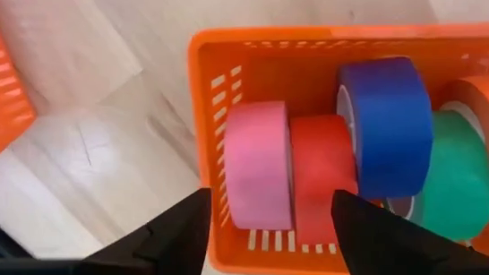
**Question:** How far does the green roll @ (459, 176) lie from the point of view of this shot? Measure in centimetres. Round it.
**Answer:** around 10cm

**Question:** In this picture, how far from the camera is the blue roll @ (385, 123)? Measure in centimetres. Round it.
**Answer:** around 10cm

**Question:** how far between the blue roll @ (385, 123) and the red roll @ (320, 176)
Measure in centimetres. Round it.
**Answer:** around 3cm

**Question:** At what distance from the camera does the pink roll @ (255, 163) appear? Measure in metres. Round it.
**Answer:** around 0.10m

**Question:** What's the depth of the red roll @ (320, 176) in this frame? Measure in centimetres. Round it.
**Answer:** around 11cm

